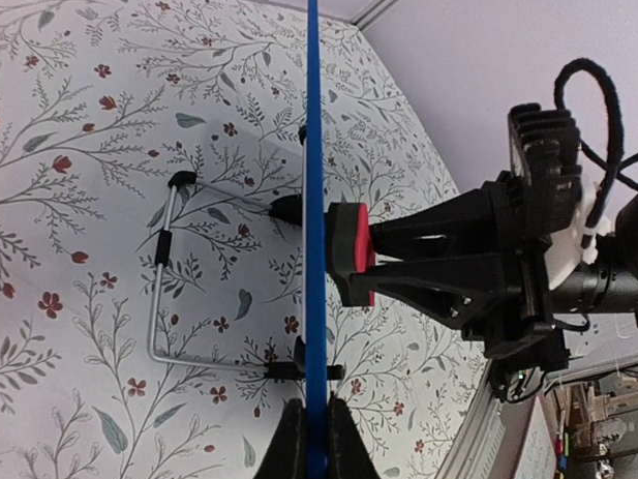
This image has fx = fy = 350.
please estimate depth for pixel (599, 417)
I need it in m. about 0.942 m
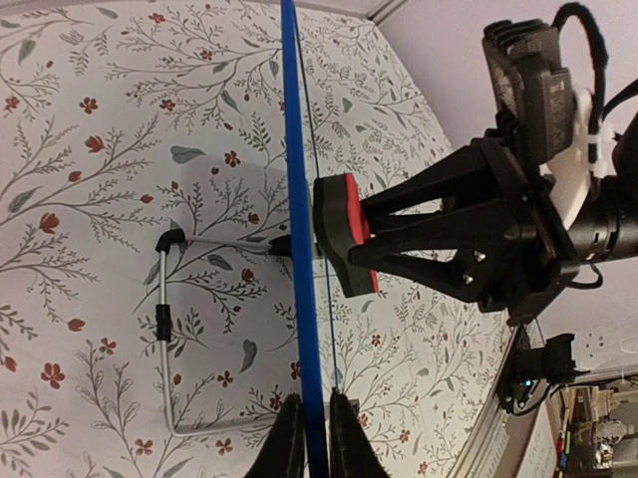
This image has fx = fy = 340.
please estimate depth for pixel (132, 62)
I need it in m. about 0.263 m
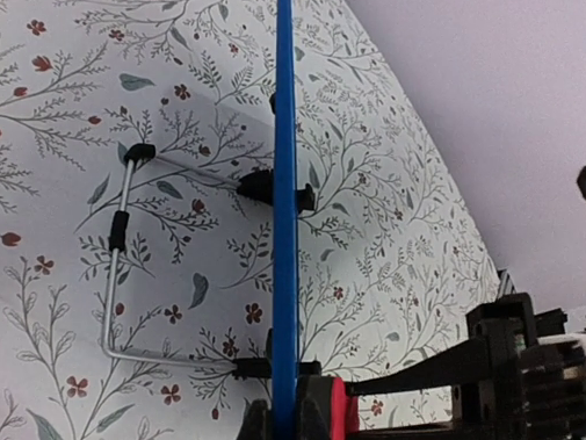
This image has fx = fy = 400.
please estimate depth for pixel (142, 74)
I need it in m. about 0.305 m
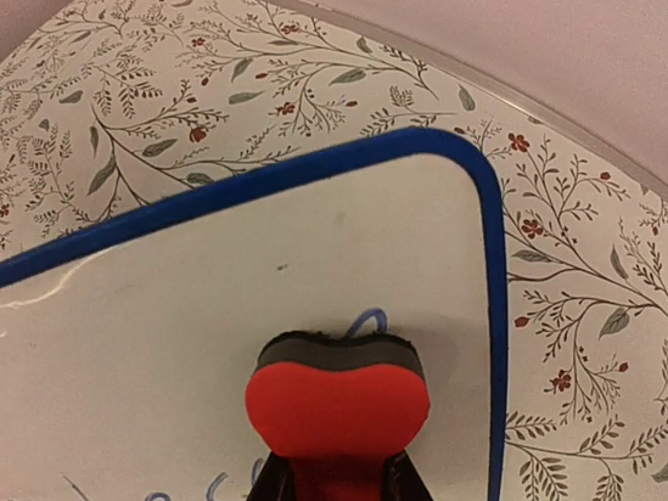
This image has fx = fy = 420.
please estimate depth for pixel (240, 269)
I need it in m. about 0.087 m
